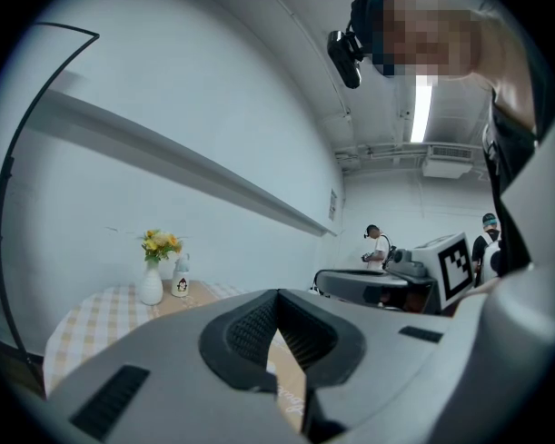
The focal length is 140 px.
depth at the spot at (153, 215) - 0.6 meters
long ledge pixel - (188, 155)
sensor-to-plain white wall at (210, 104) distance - 0.6 meters
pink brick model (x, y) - no pink brick model in view
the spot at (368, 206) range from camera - 2.6 meters
